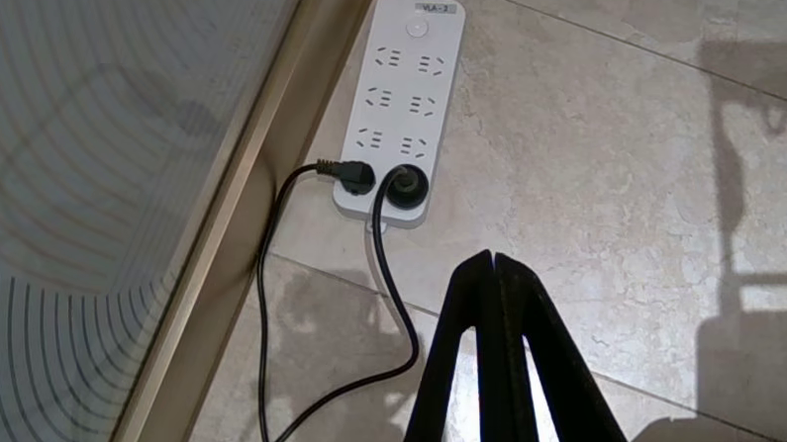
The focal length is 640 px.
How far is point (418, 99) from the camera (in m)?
0.61
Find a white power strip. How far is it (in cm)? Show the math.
Location: (418, 20)
Endpoints: (354, 97), (445, 117)
Apparent size = sqrt((445 - 354)^2 + (117 - 97)^2) = 93 px
Actual size ≈ 8.8 cm
Distance = focal length * actual size / apparent size = 640 * 8.8 / 93 = 60.6 cm
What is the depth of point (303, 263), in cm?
61.4
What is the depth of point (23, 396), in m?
0.37
